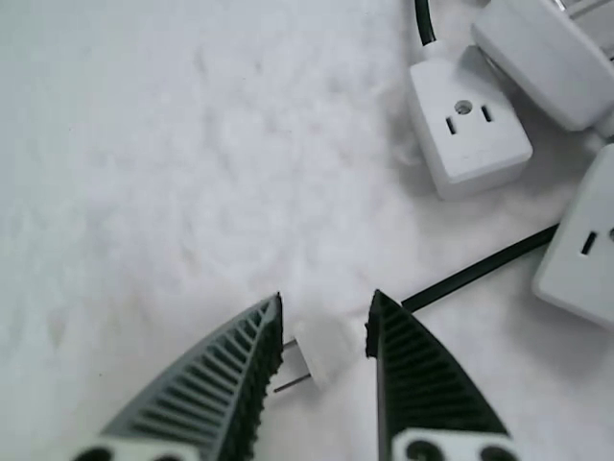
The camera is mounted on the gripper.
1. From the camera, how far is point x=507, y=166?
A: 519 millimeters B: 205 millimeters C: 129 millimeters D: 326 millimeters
C
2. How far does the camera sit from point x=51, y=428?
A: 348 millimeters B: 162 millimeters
B
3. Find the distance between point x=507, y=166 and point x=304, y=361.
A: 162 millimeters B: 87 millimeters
B
